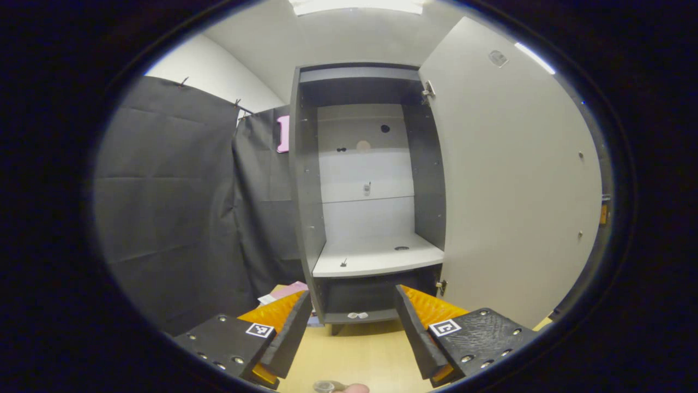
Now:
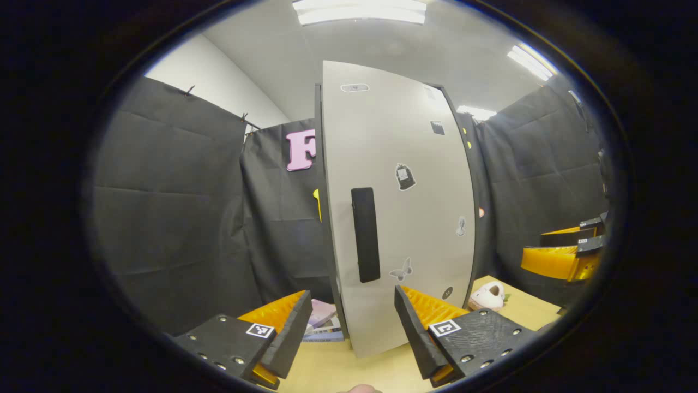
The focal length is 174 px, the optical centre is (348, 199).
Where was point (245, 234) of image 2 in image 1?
[234, 215]
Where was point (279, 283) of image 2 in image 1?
[267, 264]
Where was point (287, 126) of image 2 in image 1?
[278, 110]
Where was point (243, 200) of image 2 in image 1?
[234, 183]
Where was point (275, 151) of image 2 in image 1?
[266, 134]
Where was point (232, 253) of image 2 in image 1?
[222, 235]
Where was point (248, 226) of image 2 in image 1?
[238, 207]
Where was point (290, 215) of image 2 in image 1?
[278, 196]
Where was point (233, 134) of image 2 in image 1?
[226, 119]
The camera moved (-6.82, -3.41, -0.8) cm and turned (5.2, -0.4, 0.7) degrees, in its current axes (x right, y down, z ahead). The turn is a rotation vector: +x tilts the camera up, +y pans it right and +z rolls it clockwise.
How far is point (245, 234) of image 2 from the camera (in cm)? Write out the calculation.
In image 1: (234, 215)
Lens distortion: too large to triangulate
Estimated depth ≈ 100.2 cm
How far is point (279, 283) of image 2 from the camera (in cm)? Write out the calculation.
In image 1: (267, 264)
Lens distortion: too large to triangulate
Estimated depth ≈ 95.1 cm
